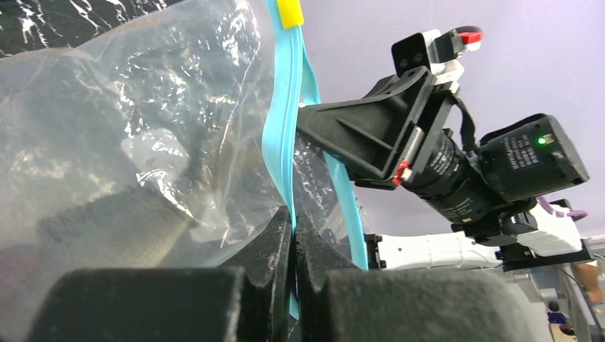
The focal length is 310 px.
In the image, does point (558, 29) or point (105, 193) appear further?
point (558, 29)

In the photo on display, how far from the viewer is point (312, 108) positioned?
21.8 centimetres

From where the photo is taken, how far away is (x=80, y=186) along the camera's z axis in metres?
0.35

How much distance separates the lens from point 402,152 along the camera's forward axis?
22.8 centimetres

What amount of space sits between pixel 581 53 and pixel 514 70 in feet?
0.31

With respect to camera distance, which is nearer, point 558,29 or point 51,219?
point 51,219

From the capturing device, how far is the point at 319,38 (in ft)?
2.36

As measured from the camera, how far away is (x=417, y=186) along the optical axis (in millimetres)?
265

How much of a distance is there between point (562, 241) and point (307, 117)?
40.7cm

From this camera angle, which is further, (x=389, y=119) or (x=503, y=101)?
(x=503, y=101)

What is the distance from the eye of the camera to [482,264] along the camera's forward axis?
1.654 feet

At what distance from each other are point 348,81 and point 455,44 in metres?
0.48

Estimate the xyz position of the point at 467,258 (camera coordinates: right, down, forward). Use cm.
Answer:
(28.3, 14.1, 50.7)

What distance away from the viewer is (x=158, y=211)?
0.40m

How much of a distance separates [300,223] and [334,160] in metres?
0.13

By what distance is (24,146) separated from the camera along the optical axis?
12.61 inches

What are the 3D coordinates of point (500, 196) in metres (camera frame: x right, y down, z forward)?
(0.175, 0.019, 0.263)

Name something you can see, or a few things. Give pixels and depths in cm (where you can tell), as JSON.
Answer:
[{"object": "grey-brown fish", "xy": [108, 228], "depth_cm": 36.0}, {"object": "zipper", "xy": [282, 128]}]
